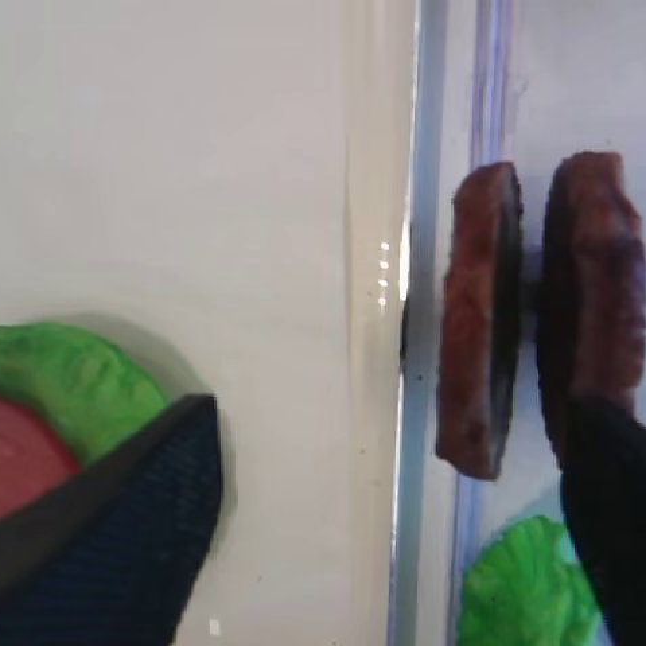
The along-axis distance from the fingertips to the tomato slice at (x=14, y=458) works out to 9.1 centimeters.
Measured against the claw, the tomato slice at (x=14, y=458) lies left.
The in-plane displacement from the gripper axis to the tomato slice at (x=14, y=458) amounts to 13.1 centimeters left and 6.8 centimeters down.
